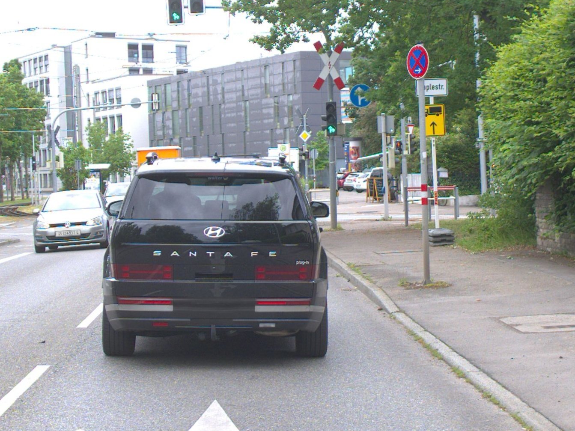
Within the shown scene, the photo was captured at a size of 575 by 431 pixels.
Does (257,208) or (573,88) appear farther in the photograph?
(573,88)

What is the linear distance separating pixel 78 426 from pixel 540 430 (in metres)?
2.80

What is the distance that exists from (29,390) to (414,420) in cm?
287

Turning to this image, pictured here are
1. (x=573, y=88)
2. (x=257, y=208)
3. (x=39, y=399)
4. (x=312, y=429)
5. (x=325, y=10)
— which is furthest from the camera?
(x=325, y=10)

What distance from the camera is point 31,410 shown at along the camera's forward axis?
31.4 feet

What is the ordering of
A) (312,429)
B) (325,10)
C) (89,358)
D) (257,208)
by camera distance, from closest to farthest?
(312,429) → (89,358) → (257,208) → (325,10)

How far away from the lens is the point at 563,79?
1882 cm

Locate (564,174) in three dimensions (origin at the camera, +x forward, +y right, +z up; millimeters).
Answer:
(20654, 3874, 567)

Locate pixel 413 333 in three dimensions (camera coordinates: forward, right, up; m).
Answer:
(14.70, 1.26, -1.17)

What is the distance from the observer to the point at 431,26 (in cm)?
3053

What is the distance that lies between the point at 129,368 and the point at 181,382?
37.9 inches

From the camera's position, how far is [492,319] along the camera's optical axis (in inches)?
600

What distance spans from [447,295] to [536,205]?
793 centimetres

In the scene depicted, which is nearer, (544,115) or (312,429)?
(312,429)

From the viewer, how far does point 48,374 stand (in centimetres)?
1147

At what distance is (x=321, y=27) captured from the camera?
105 feet

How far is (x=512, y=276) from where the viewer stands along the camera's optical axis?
19482 millimetres

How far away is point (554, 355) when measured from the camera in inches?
479

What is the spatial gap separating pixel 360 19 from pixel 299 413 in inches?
1102

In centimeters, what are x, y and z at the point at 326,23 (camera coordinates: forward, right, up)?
(3209, 84, 417)

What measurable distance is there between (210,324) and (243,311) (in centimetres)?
27

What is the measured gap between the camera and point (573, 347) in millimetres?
12648

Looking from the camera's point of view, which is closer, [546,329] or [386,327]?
[546,329]
